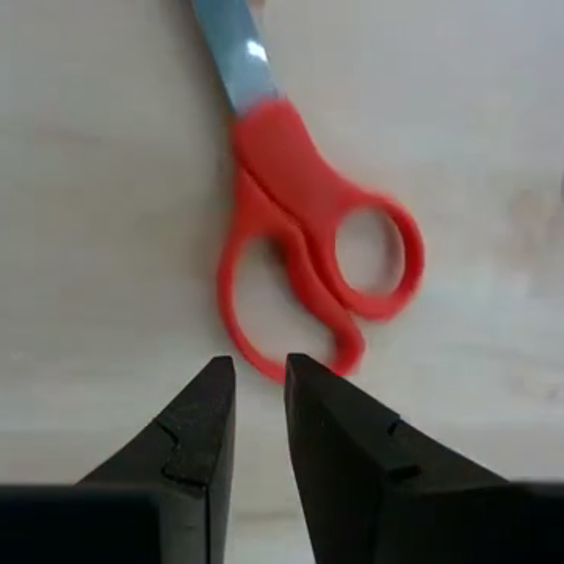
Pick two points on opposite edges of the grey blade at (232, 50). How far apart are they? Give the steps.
Actual size ≈ 1.1 cm
Opposite edges: (214, 58), (259, 40)
Size in pixels = sqrt((259 - 214)^2 + (58 - 40)^2) = 48 px
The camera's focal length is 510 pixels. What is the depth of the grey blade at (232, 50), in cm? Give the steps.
Depth = focal length * actual size / size in pixels = 510 * 1.1 / 48 = 11.7 cm
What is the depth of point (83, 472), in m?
0.142
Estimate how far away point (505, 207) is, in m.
0.142
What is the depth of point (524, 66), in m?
0.130
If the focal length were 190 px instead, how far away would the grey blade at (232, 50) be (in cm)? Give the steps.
Depth = focal length * actual size / size in pixels = 190 * 1.1 / 48 = 4.4 cm
